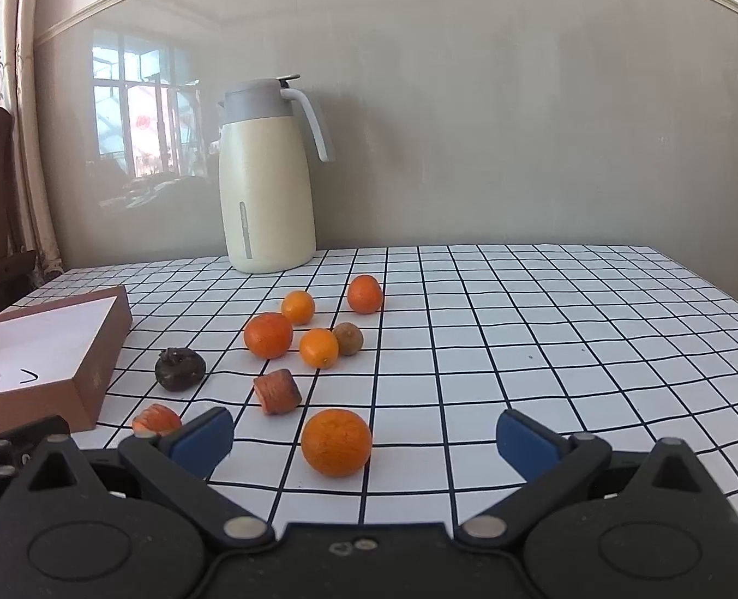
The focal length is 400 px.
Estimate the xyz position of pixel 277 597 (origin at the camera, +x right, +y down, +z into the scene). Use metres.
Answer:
(-0.012, 0.038, 0.041)

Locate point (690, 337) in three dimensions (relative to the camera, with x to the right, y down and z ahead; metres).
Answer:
(0.318, 0.033, 0.308)

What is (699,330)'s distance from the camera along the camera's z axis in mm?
317

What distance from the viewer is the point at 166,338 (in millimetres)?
383

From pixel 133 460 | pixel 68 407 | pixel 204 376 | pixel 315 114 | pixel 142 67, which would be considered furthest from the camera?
pixel 142 67

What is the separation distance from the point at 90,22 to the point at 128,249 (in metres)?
0.497

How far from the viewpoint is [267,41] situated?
54.6cm

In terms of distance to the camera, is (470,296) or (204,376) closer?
(204,376)

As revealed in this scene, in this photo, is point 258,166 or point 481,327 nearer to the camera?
point 481,327

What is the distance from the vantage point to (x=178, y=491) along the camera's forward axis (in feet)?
0.203

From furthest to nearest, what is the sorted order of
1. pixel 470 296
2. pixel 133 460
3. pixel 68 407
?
pixel 470 296 > pixel 68 407 > pixel 133 460

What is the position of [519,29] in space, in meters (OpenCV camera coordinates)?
(0.235, -0.429, 0.507)

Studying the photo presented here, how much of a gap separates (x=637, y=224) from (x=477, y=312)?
0.443m

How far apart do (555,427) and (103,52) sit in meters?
0.900

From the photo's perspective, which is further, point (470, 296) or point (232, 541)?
point (470, 296)

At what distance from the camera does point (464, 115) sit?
0.572 m

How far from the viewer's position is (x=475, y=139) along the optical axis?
584mm

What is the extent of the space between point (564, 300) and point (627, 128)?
1.283 feet

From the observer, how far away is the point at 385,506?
190 millimetres

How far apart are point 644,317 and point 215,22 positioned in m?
0.751

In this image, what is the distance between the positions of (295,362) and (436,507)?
180mm

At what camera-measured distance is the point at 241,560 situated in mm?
47

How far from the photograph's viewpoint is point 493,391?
276mm
